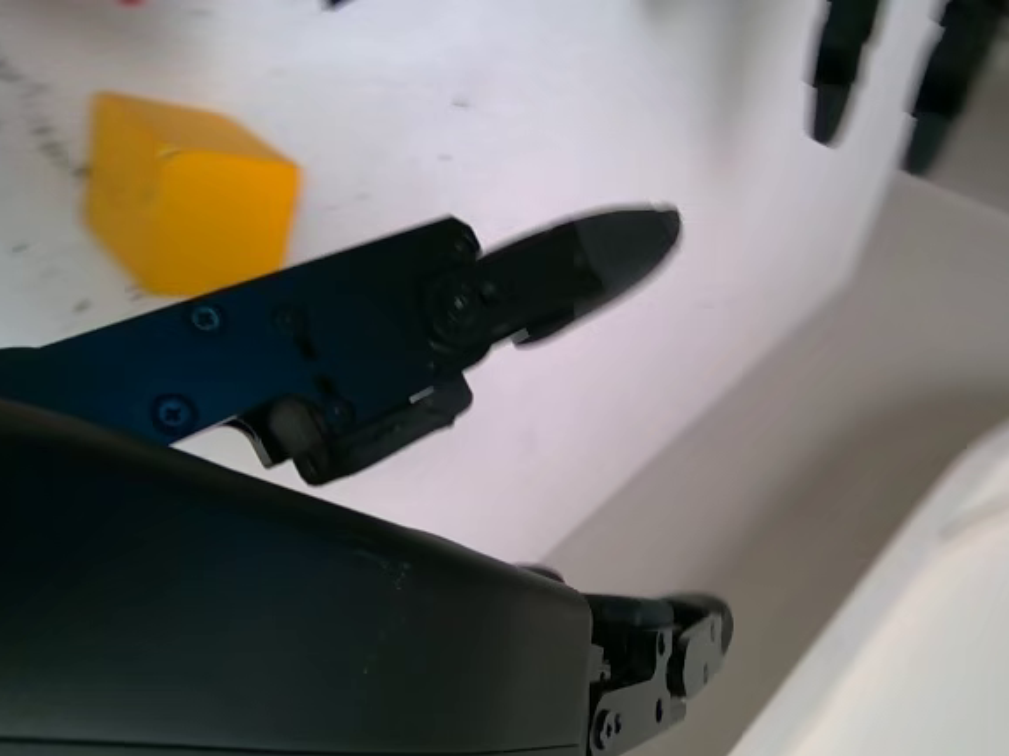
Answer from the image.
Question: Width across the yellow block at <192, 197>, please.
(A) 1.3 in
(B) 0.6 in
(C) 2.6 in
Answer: C

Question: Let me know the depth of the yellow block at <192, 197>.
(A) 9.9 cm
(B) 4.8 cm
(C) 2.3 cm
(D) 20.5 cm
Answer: D

